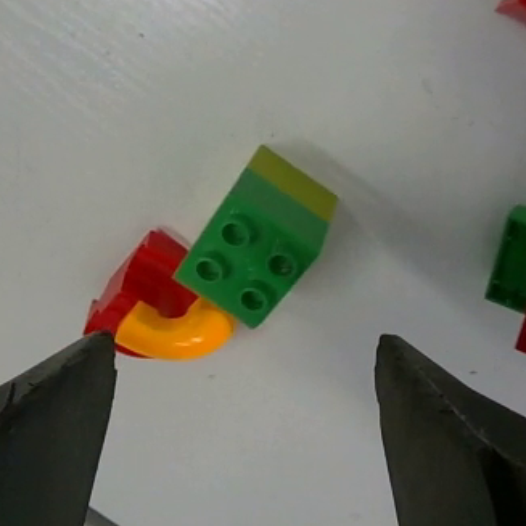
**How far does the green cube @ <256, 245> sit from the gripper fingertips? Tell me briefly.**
Around 1.7 inches to the green cube @ <256, 245>.

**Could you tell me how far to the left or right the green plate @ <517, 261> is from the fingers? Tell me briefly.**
Best guess: 3.3 inches to the right.

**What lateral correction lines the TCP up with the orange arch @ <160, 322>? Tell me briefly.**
1.3 inches to the left to line up with the orange arch @ <160, 322>.

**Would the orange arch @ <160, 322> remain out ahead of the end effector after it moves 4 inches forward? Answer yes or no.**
no

